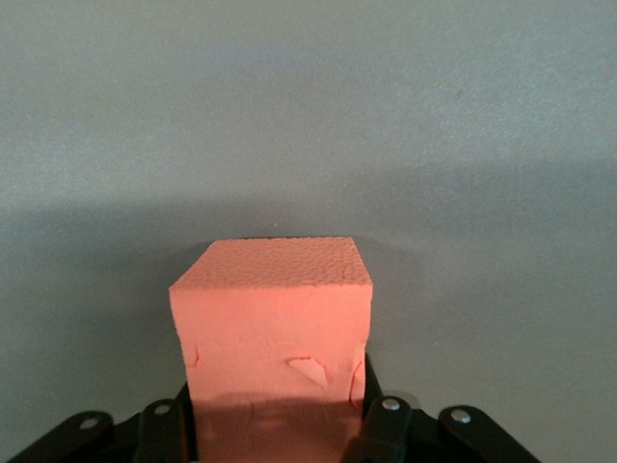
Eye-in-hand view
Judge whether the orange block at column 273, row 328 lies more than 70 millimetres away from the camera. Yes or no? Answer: Yes
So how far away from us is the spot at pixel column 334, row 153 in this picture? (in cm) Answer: About 15.7 centimetres
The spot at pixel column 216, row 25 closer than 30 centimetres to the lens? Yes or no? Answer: Yes
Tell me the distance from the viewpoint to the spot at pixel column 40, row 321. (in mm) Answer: About 176 millimetres
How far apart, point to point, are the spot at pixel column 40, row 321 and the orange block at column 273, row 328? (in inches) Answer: About 5.3 inches
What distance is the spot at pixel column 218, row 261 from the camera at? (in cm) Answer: About 13.4 centimetres
